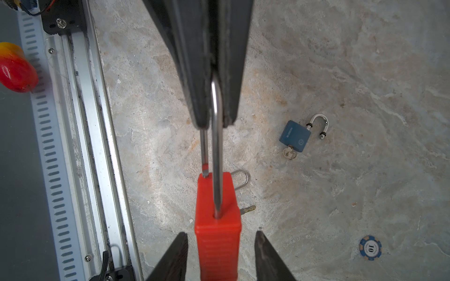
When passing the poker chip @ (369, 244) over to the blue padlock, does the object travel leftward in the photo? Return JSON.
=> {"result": "yes"}
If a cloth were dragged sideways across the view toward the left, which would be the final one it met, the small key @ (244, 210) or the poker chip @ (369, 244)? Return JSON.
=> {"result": "the small key"}
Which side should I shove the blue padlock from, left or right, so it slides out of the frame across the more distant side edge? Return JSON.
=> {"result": "right"}
